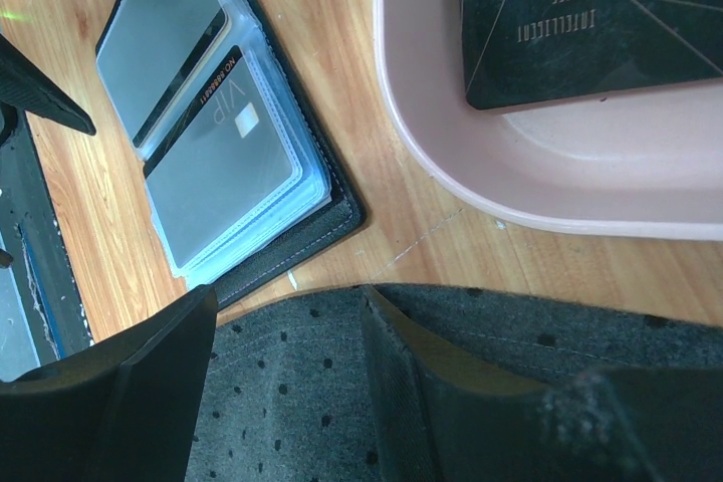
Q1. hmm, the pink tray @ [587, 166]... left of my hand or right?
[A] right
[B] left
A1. A

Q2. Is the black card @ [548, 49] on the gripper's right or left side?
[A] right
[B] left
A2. A

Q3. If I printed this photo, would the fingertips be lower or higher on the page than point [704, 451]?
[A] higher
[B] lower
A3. A

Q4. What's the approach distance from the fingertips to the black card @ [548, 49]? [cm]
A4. 1.1 cm

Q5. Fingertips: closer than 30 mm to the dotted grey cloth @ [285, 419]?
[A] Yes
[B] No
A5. B

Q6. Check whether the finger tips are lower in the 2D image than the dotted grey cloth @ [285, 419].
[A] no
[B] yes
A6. A

